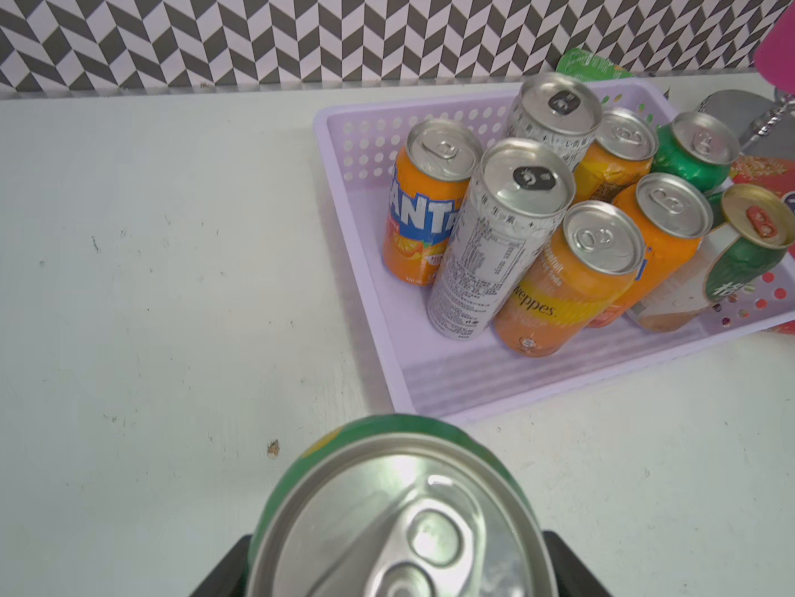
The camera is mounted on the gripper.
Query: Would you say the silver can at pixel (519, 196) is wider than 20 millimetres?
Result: Yes
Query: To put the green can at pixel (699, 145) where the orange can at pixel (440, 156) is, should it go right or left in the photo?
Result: Left
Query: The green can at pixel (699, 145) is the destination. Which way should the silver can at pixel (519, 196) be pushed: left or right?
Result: Right
